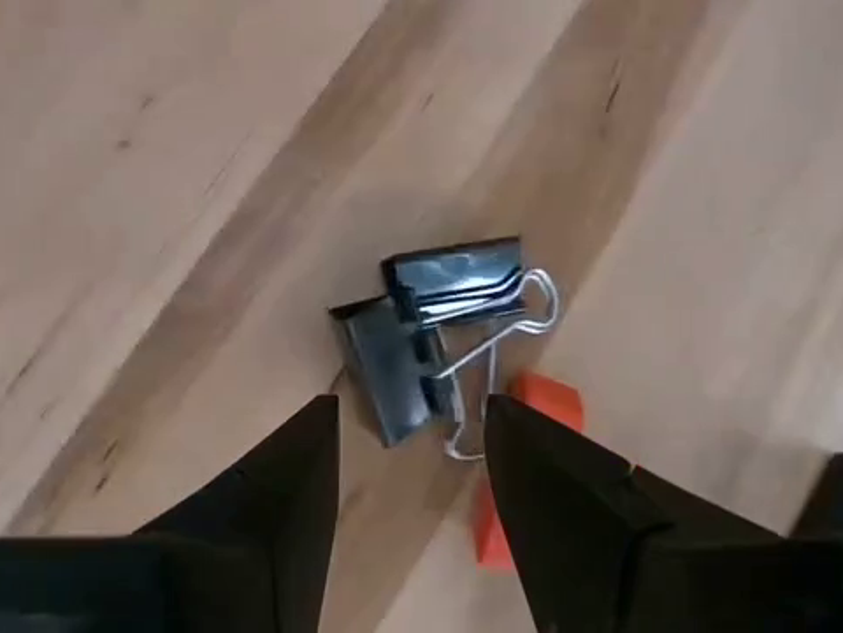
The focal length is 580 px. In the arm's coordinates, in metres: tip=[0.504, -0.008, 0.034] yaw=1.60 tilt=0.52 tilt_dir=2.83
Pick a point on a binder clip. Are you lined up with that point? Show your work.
Binder clip: at (455, 287)
Where the gripper would land: (390, 412)
Error right in the picture ≈ 0.015 m
Error up in the picture ≈ 0.031 m
Picture right, in the arm's axes = (cos(yaw), sin(yaw)) = (cos(1.60), sin(1.60)) = (-0.029, 1.000)
Picture up, in the arm's axes = (-sin(yaw), cos(yaw)) = (-1.000, -0.029)
Move = error right × picture right + error up × picture up = 0.015 × (-0.029, 1.000) + 0.031 × (-1.000, -0.029) = (-0.031, 0.014) m
Target = tip + move = (0.504, -0.008) + (-0.031, 0.014) = (0.473, 0.006) m
Distance to move = √((-0.031)² + 0.014²) = 0.034 m
Lined up (within 0.02 m)? 0.034 ≥ 0.02, so no
